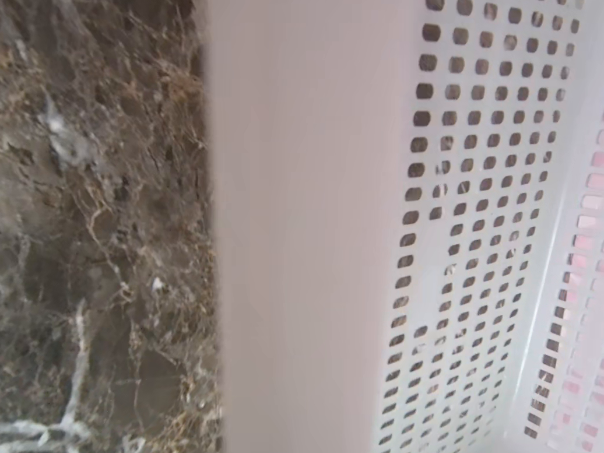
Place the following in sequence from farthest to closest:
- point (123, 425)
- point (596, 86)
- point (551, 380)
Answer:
1. point (551, 380)
2. point (596, 86)
3. point (123, 425)

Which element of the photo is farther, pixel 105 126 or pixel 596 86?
pixel 596 86

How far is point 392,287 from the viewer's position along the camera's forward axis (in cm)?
17.9

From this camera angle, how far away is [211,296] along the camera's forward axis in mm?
165

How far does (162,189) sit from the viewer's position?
0.144 metres

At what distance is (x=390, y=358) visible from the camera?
19.0 cm

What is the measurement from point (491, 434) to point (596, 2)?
0.729ft

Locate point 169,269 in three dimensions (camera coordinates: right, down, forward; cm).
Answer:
(-5.2, 1.6, 15.1)

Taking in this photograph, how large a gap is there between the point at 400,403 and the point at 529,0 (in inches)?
7.23

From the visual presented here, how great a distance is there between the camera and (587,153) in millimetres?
220

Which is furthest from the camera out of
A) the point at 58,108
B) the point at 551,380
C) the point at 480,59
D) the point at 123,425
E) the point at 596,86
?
the point at 551,380

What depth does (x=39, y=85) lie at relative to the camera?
117mm

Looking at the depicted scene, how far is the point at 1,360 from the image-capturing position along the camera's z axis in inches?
4.87

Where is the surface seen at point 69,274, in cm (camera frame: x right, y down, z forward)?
(-8.0, 1.6, 13.1)

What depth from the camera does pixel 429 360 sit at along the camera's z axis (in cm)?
20.4

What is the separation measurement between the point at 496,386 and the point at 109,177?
0.242 meters

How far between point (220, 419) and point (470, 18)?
0.196m

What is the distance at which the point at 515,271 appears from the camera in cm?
22.7

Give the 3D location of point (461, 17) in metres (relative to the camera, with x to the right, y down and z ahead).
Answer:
(0.063, -0.076, 0.163)

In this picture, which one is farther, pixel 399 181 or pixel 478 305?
pixel 478 305

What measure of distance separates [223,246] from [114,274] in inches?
1.62

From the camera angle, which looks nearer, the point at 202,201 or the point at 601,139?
the point at 202,201

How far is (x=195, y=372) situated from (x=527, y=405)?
210mm
